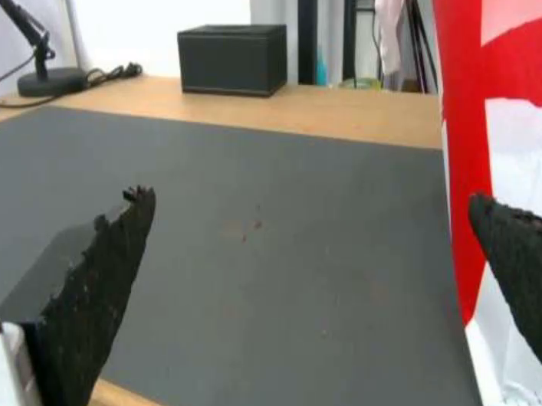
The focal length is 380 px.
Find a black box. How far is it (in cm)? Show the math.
Pixel: (225, 58)
Endpoints: (180, 61), (287, 60)
Size in pixels = sqrt((287 - 180)**2 + (61 - 60)**2) = 107 px
Physical size ~ 22.6 cm
Depth = focal length * physical size / size in pixels = 380 * 22.6 / 107 = 80.3 cm
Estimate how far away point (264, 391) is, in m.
0.241
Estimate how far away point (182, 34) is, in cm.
77.3
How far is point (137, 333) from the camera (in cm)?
28.1
